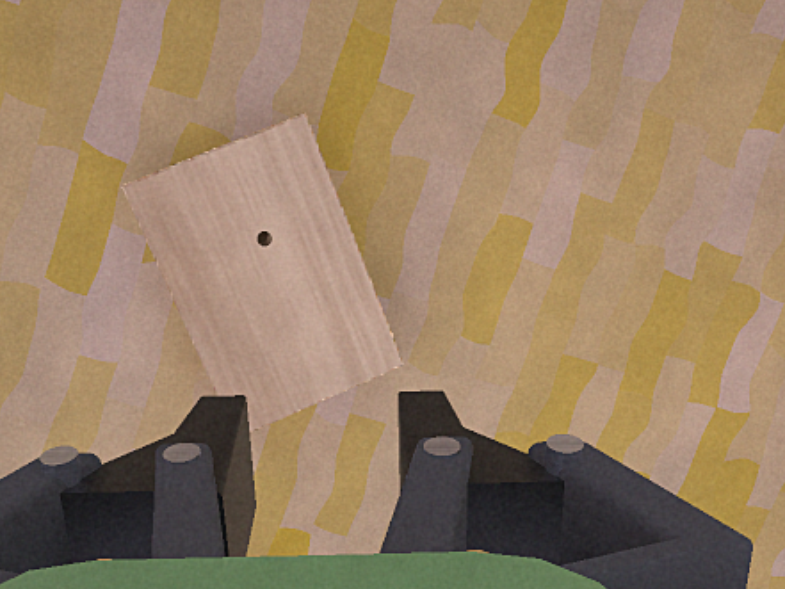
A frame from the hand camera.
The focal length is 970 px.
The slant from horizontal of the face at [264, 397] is 0°.
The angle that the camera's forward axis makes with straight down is 16°.
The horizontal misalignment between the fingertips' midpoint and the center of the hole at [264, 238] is 2 cm.
